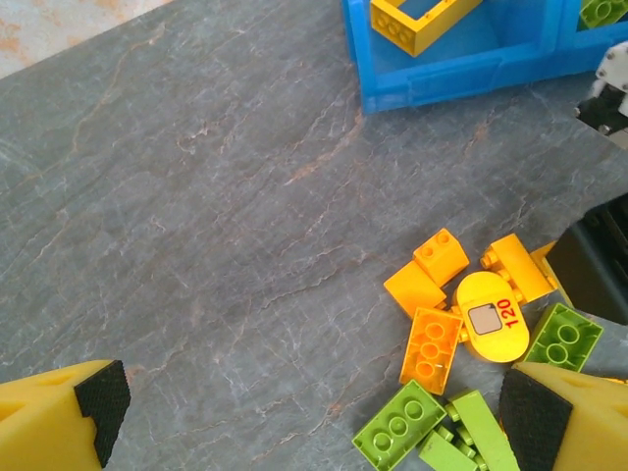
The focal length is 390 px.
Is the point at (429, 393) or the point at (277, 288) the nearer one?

the point at (429, 393)

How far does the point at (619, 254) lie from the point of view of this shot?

roughly 7.9 inches

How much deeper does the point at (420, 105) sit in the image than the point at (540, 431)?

roughly 11.4 inches

